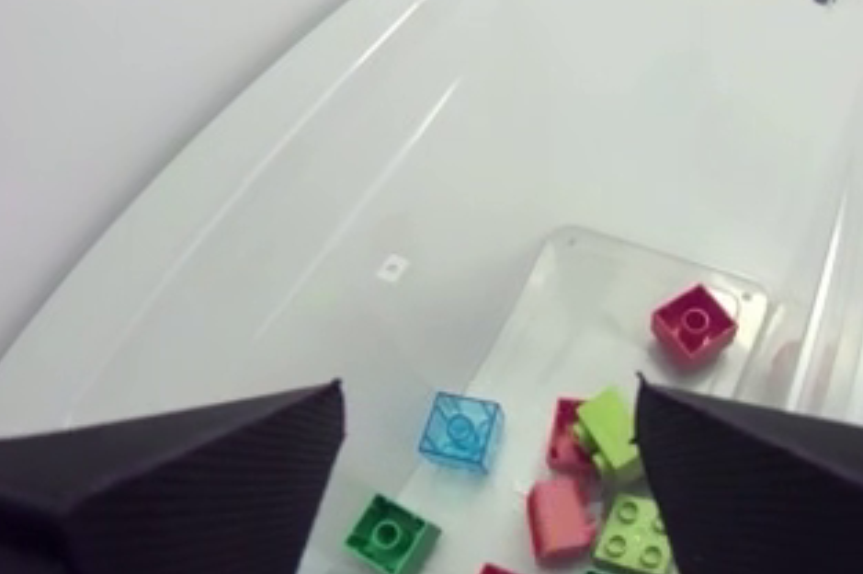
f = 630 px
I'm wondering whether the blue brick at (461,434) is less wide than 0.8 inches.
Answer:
No.
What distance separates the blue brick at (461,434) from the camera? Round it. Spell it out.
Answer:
Eleven inches.
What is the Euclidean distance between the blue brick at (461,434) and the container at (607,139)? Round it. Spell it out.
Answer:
Seven inches.
